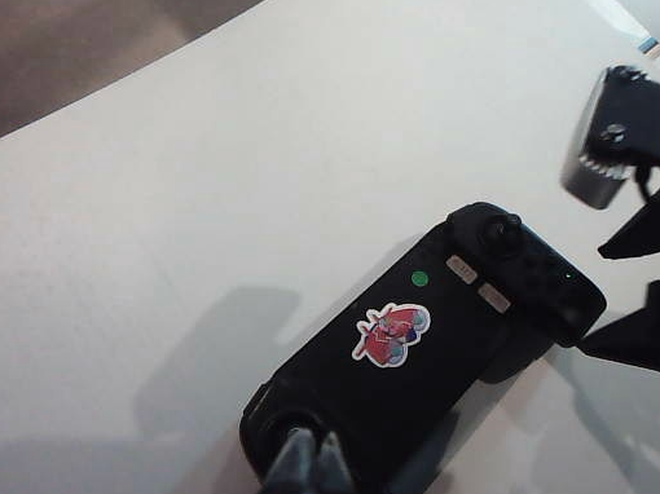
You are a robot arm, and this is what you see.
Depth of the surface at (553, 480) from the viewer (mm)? 350 millimetres.
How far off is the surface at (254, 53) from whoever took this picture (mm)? 423 millimetres.
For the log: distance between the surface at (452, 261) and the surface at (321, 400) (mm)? 113 millimetres.
